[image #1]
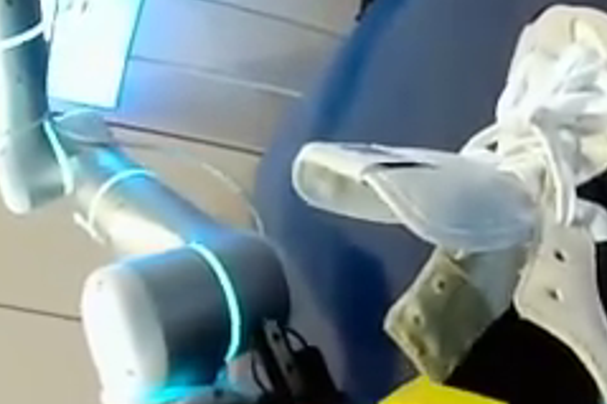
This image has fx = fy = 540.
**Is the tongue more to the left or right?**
Right

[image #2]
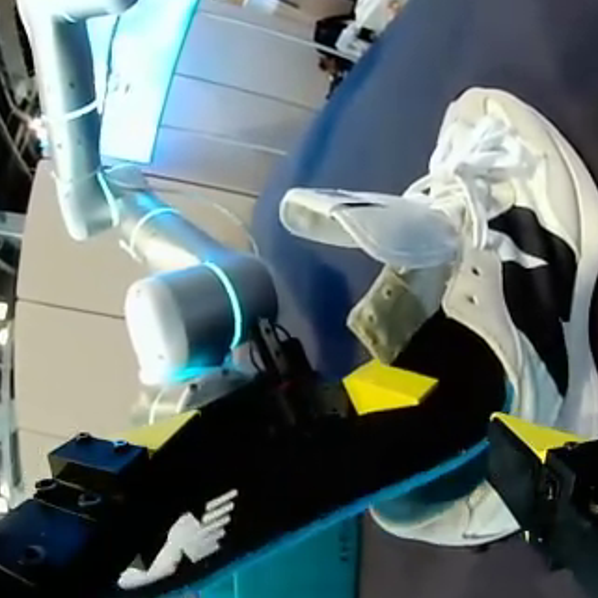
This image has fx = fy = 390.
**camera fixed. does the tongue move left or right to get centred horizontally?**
Left

